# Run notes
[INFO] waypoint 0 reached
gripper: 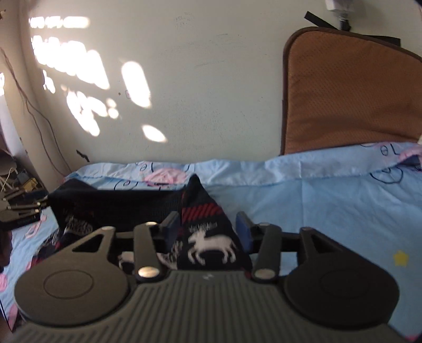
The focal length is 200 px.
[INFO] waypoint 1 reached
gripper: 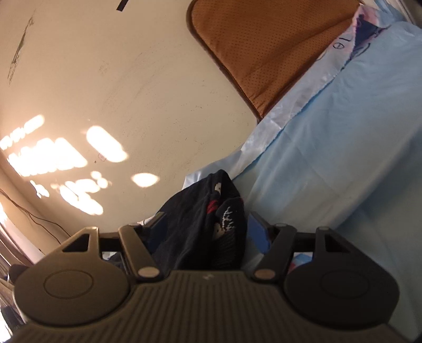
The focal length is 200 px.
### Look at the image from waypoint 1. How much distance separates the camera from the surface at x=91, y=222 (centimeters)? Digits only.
62.1

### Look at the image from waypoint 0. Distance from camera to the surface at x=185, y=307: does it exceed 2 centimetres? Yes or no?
yes

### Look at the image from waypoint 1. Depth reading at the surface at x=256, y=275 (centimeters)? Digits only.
5.5

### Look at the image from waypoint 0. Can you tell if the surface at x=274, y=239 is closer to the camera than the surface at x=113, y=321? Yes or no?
no

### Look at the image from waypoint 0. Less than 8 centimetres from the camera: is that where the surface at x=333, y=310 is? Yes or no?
yes

